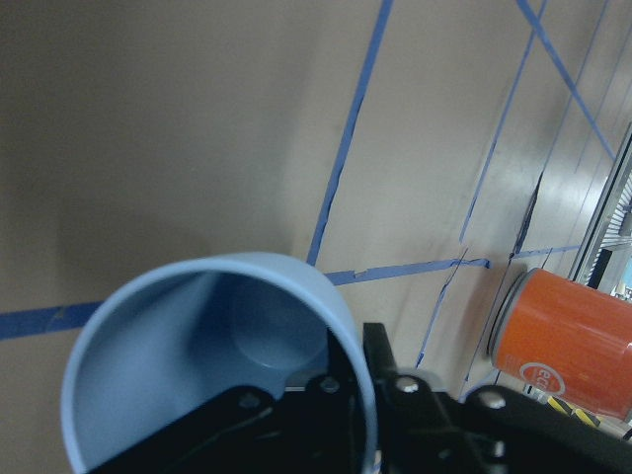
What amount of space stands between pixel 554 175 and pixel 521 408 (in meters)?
0.66

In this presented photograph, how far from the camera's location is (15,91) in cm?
13.2

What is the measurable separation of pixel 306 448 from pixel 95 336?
3.02 inches

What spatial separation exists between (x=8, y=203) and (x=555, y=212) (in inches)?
31.66

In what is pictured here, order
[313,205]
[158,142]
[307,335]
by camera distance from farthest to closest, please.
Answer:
[313,205] → [307,335] → [158,142]

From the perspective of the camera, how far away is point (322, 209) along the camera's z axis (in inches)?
10.48

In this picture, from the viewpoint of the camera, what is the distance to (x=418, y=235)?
383 mm

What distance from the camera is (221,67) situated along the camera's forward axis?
0.18m

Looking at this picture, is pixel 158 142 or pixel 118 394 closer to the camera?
pixel 118 394

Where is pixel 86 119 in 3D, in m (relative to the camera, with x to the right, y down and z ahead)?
(-0.077, -0.037, 0.150)

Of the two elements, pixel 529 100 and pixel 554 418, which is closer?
pixel 554 418

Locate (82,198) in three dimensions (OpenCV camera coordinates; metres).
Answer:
(-0.082, -0.012, 0.157)

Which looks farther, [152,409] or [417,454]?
[152,409]

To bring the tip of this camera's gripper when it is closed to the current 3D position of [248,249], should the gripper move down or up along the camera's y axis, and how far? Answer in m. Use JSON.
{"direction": "up", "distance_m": 0.032}

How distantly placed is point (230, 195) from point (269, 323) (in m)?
0.07

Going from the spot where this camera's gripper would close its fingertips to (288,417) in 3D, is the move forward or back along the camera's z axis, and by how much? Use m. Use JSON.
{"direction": "back", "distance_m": 0.058}

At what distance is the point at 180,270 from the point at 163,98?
2.80 inches

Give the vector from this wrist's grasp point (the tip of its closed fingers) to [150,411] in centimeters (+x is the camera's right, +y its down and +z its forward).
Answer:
(-7.2, 2.3, 0.1)

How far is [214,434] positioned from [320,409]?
2.3 centimetres

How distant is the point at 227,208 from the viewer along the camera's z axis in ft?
0.69

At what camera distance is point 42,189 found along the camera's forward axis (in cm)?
14.7

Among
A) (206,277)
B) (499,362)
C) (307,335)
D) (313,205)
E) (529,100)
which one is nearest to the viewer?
(206,277)

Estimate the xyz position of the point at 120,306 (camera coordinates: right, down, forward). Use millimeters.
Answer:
(-58, 20, 131)

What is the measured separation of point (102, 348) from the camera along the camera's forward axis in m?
0.14

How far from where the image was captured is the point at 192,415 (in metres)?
0.10

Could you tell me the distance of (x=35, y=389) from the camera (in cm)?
16.8

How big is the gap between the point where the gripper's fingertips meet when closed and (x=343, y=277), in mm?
151
